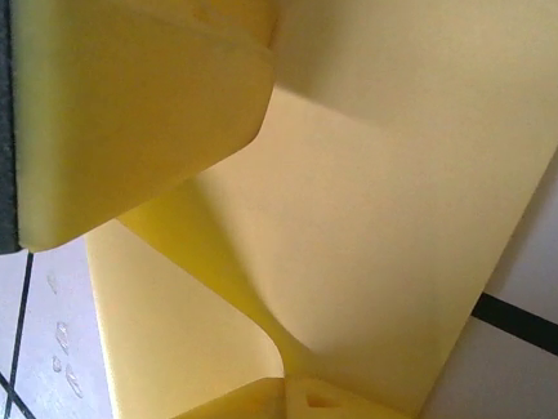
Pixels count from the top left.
the point at 302,27 distance to camera: 9 centimetres
estimated 3D distance, the point at 398,76 to the point at 380,214: 2 centimetres
depth to the point at 27,348: 17 centimetres
viewer distance to the point at 402,221: 8 centimetres
estimated depth of the point at 492,110: 7 centimetres
deeper of the point at 398,76 and the point at 57,217: The point at 398,76
the point at 380,214 depth from viewpoint: 8 centimetres
Euclidean the point at 492,110–the point at 57,217: 6 centimetres
